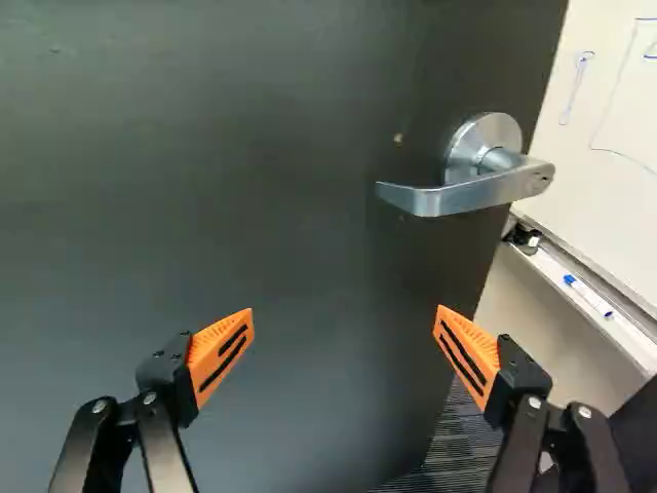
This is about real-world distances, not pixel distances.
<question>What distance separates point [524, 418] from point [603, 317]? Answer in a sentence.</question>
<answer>I'd say 60.3 centimeters.</answer>
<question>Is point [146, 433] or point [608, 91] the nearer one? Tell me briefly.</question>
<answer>Point [146, 433], by the look of it.</answer>
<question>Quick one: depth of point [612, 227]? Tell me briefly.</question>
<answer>50.2 centimeters, roughly.</answer>
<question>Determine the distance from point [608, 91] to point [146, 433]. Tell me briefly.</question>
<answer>Roughly 84.0 centimeters.</answer>
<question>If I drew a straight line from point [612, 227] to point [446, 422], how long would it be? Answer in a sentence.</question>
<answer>It comes to 83.1 centimeters.</answer>
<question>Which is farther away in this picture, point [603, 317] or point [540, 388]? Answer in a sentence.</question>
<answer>Point [603, 317] is farther.</answer>
